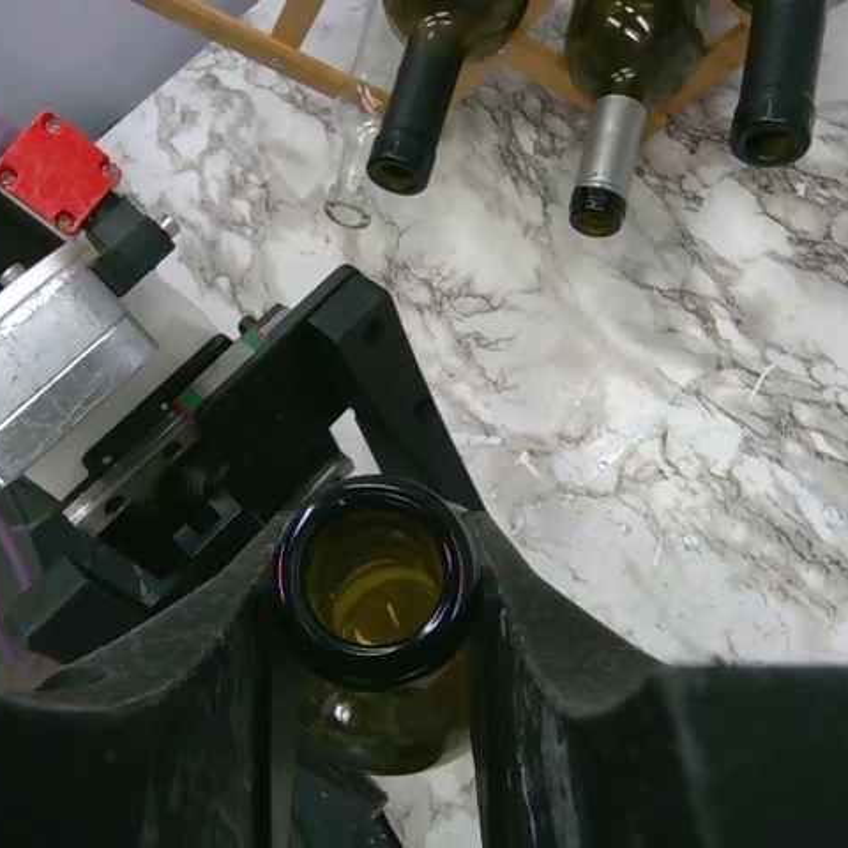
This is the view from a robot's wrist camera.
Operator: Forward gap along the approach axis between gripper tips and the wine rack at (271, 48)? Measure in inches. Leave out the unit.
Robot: 16.3
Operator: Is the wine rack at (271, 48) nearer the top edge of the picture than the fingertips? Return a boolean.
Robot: True
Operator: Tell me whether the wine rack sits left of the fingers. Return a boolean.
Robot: True
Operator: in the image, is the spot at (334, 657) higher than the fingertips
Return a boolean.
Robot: False
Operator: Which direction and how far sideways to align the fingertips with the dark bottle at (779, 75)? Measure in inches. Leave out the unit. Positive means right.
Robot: +5.6
